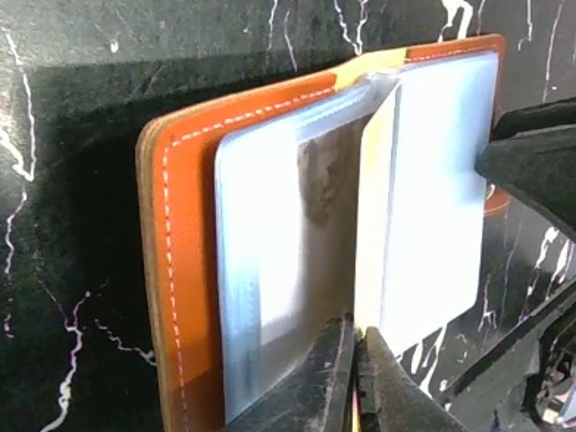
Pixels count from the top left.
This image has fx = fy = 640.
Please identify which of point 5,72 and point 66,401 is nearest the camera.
Point 5,72.
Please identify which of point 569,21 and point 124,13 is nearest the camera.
Point 124,13.
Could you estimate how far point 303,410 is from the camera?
~9.1 centimetres.
